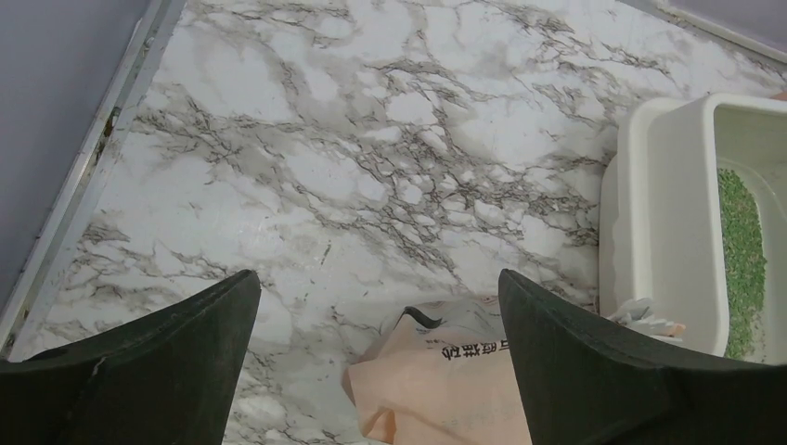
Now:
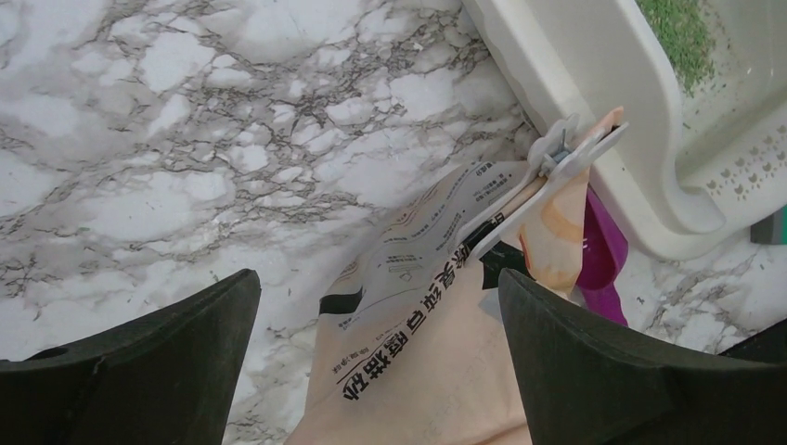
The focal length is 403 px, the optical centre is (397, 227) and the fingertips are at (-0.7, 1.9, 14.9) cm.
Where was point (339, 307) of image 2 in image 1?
[420, 320]
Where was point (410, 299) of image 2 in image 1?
[486, 339]
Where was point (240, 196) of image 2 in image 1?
[386, 210]
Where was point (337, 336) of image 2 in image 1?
[412, 334]
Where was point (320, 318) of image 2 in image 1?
[403, 317]
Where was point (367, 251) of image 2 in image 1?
[454, 301]
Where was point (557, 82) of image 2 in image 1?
[643, 284]
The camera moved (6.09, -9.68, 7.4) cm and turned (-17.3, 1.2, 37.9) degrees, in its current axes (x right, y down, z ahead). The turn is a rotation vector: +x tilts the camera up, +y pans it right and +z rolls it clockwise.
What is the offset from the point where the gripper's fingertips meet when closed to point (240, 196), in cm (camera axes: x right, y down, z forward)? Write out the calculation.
Same point in image 1: (386, 210)
Lens distortion: small
Corrected for the turn = (386, 210) rotated by (17.3, -1.2, -37.9) degrees = (328, 106)
Disparity in y = 106 - 196 = -90 px
Pixels from centre = 106 - 227 = -121 px
Depth = (focal length * move down - pixels from centre * move ahead) / disparity = (403 * (-9.68) - (-121) * 7.4) / (-90) = (-3901.04 - (-895.4)) / (-90) = -3005.64 / (-90) = 33.4 cm
Right of the camera = (x - centre x) * depth / focal length = (240 - 397) * 33.4 / 403 = -13.0 cm
Down from the camera = (y - centre y) * depth / focal length = (196 - 227) * 33.4 / 403 = -2.6 cm
Offset = (right, down, depth) - fingertips = (-13.0, -2.6, 33.4) - (-0.7, 1.9, 14.9) = (-12.3, -4.5, 18.5) cm
Would the fingertips close on that exact spot? no
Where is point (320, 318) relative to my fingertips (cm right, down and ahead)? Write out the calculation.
Same point in image 1: (403, 317)
Lens distortion: small
Corrected for the turn = (403, 317) rotated by (17.3, -1.2, -37.9) degrees = (409, 183)
Disparity in y = 183 - 318 = -135 px
Pixels from centre = 183 - 227 = -44 px
Depth = (focal length * move down - pixels from centre * move ahead) / disparity = (403 * (-9.68) - (-44) * 7.4) / (-135) = (-3901.04 - (-325.6)) / (-135) = -3575.44 / (-135) = 26.5 cm
Right of the camera = (x - centre x) * depth / focal length = (320 - 397) * 26.5 / 403 = -5.1 cm
Down from the camera = (y - centre y) * depth / focal length = (318 - 227) * 26.5 / 403 = 6.0 cm
Offset = (right, down, depth) - fingertips = (-5.1, 6.0, 26.5) - (-0.7, 1.9, 14.9) = (-4.4, 4.1, 11.6) cm
Would the fingertips close on that exact spot? no
